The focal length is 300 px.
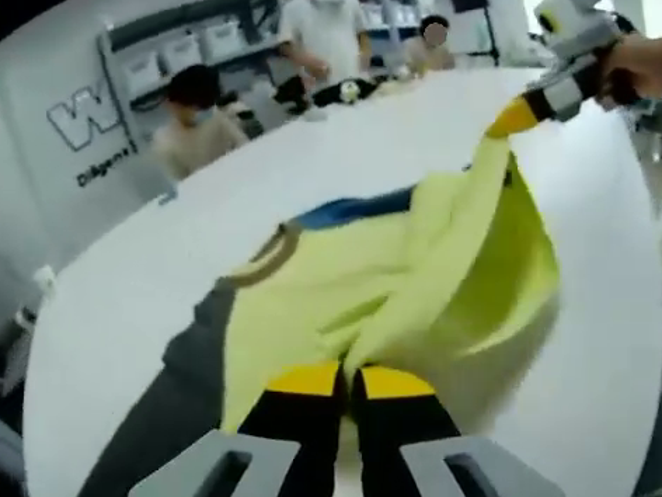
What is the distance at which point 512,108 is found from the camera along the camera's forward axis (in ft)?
0.67

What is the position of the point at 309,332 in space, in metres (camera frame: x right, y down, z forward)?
(-0.021, 0.078, 0.273)

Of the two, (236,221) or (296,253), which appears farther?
(236,221)

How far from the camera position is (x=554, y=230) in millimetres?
276

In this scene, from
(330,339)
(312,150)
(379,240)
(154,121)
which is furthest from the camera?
(154,121)

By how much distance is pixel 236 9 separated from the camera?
2097 millimetres

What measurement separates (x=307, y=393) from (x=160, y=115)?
9.006 feet

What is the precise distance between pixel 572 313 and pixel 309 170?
1.799 ft

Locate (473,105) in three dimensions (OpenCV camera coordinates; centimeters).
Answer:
(42.2, -42.3, 74.5)

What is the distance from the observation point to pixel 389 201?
1.294 feet

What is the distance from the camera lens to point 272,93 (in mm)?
2350

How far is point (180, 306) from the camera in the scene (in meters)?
0.37

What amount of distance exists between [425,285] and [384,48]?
149.63 inches

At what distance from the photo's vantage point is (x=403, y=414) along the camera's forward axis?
0.243 ft

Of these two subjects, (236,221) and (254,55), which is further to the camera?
(254,55)

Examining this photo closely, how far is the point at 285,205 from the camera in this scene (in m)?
0.52

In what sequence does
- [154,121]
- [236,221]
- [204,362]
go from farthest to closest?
1. [154,121]
2. [236,221]
3. [204,362]

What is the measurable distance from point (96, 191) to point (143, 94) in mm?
947

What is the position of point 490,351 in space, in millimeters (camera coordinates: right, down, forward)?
(124, 83, 202)

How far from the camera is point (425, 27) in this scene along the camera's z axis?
1.72 metres

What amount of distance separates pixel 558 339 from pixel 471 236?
0.14 meters

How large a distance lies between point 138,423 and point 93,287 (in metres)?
0.44

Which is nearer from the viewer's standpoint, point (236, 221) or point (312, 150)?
point (236, 221)
